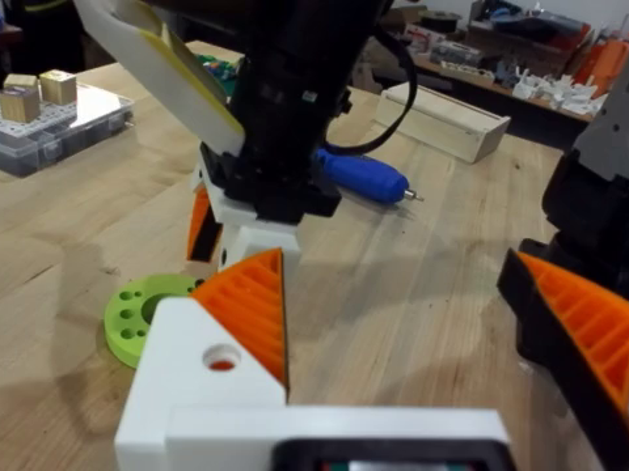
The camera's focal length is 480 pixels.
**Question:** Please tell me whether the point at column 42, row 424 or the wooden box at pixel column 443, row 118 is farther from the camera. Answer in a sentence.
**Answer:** Of the point at column 42, row 424 and the wooden box at pixel column 443, row 118, the one with the larger depth is the wooden box at pixel column 443, row 118.

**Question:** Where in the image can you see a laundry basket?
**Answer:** I can't tell, because I don't see any laundry basket.

